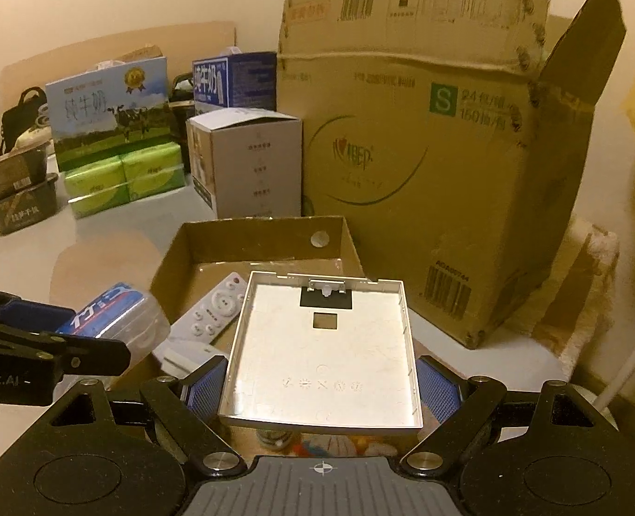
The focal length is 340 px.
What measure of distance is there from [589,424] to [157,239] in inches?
22.79

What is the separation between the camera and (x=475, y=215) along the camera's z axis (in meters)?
0.288

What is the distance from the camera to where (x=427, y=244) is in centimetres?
34.7

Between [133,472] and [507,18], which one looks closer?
[133,472]

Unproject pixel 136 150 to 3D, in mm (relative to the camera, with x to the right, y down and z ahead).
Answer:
(-398, -242, 668)

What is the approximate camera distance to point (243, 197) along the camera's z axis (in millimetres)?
464

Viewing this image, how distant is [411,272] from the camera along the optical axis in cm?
37.9

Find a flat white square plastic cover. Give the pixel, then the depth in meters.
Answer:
(323,346), 0.142 meters

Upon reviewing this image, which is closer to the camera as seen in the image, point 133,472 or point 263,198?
point 133,472

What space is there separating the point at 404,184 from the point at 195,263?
288mm

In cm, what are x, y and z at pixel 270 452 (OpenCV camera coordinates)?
(-3.7, 14.8, 23.6)

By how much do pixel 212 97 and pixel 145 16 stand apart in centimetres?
144.3

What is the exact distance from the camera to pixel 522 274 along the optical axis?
13.44 inches

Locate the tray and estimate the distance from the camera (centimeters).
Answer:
(258, 230), 44.6 centimeters

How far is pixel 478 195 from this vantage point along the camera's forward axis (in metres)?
0.278

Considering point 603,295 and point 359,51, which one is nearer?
point 359,51

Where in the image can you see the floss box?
[113,313]

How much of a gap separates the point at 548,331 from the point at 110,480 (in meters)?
0.447

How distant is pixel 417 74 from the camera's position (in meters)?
0.284

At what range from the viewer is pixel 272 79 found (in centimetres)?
53.4
